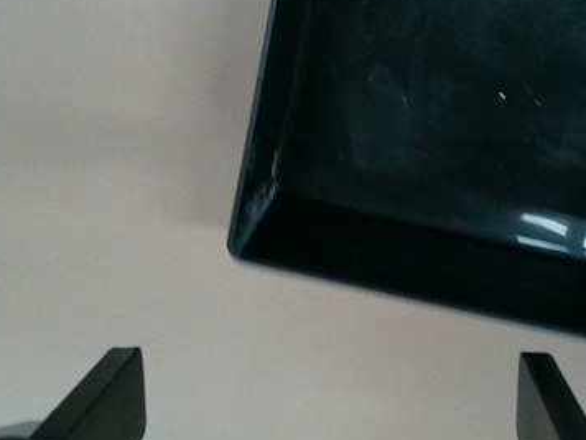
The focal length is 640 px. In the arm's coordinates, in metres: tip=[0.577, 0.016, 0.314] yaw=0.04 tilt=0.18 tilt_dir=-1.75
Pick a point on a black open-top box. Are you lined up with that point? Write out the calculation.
Black open-top box: pixel (527, 121)
Where the gripper would land: (376, 93)
Gap right in the image: about 0.112 m
Gap up in the image: about -0.022 m
Image right, in the arm's axes = (cos(yaw), sin(yaw)) = (cos(0.04), sin(0.04)) = (0.999, 0.040)
Image up, in the arm's axes = (-sin(yaw), cos(yaw)) = (-0.040, 0.999)
Move = gap right * image right + gap up * image up = 0.112 * (0.999, 0.040) + (-0.022) * (-0.040, 0.999) = (0.113, -0.017) m
Goal = tip + move = (0.577, 0.016) + (0.113, -0.017) = (0.690, -0.001) m
Length of the move = sqrt(0.113^2 + (-0.017)^2) = 0.114 m
Lined up (within 0.02 m)? 0.114 >= 0.02, so no
